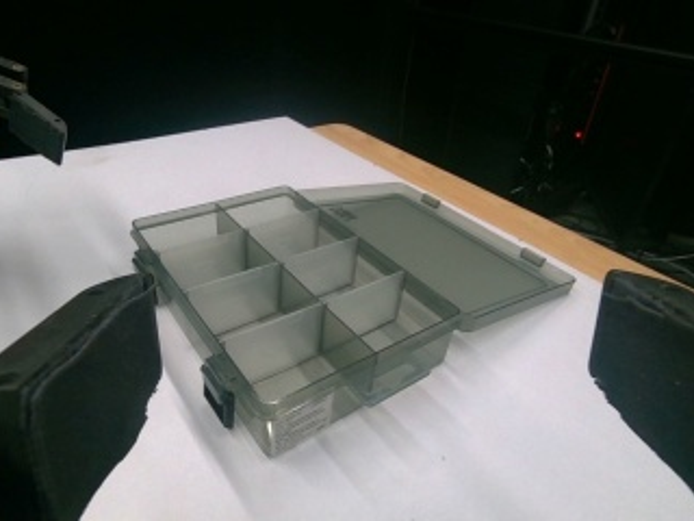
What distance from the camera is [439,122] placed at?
177.1 cm

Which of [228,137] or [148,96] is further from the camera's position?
[148,96]

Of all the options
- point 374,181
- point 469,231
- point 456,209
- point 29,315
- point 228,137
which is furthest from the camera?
point 228,137

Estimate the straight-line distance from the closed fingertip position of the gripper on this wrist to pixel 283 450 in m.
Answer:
0.15

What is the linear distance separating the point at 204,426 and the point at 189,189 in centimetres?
28.6

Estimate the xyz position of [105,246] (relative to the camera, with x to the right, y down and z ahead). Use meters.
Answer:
(-0.195, -0.011, 0.373)

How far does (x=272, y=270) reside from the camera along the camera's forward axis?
0.983 ft

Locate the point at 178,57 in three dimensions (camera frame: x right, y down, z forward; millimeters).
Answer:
(-289, -349, 799)

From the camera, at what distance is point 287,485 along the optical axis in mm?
222

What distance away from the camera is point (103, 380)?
69 millimetres

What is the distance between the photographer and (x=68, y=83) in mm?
681

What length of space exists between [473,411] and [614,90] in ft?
6.20

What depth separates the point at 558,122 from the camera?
1848 millimetres

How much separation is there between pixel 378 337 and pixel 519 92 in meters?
1.54

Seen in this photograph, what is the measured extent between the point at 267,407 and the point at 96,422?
14.9 cm

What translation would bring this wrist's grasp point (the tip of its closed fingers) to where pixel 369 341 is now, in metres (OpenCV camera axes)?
(0.009, 0.046, 0.192)

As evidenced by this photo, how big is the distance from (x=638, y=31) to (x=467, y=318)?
158.7cm

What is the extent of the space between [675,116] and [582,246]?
1.20m

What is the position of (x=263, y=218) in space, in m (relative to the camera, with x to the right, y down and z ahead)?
(-0.067, -0.034, 0.378)

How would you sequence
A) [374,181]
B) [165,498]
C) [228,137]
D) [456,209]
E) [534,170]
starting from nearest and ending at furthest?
[165,498]
[456,209]
[374,181]
[228,137]
[534,170]

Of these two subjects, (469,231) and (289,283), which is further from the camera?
(469,231)

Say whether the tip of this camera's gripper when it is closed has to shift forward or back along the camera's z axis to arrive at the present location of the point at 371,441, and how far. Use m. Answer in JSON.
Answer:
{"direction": "forward", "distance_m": 0.133}

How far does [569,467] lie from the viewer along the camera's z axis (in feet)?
0.80

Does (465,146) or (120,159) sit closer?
(120,159)

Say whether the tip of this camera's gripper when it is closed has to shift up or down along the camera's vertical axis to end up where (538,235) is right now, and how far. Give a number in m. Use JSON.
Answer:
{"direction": "up", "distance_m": 0.032}

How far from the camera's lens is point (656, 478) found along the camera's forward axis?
0.24m

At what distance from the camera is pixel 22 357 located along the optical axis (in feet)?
0.20
